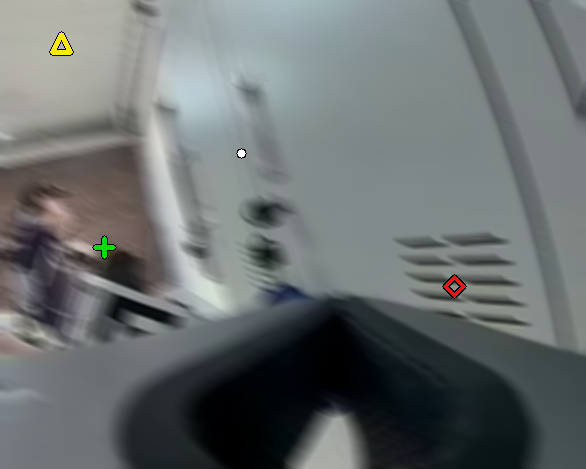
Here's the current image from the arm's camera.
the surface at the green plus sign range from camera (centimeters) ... 424.5
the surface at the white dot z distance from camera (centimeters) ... 36.5
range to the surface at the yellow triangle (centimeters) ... 241.8
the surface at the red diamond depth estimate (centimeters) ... 17.5
